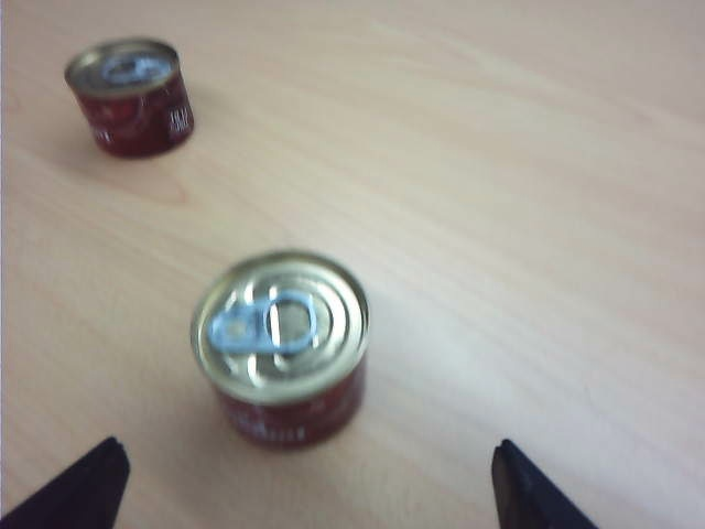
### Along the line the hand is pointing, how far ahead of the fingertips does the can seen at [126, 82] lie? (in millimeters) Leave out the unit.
189

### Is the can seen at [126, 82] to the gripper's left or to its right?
left

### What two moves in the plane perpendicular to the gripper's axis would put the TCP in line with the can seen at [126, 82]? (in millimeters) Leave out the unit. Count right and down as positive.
(-107, -29)

